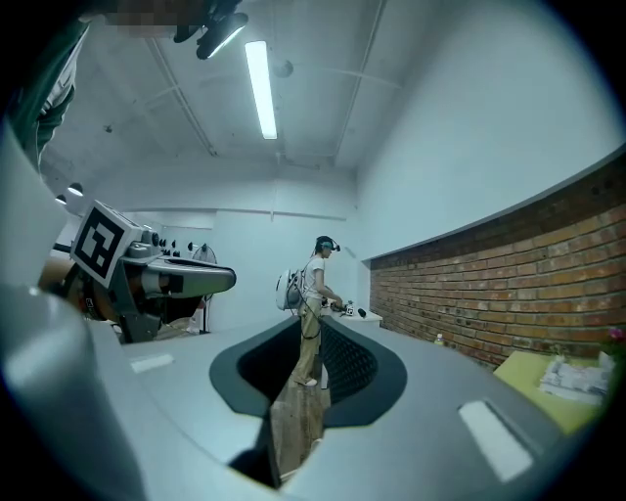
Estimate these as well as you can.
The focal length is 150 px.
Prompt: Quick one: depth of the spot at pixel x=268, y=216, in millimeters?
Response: ~2358 millimeters

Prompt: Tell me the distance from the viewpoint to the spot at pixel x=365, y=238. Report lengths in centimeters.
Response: ~208.8 centimeters

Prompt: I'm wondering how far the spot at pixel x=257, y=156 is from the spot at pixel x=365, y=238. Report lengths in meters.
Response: ~2.508 meters

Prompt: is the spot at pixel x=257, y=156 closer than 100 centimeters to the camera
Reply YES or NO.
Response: NO

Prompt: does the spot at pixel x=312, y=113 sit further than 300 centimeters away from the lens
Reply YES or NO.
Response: NO

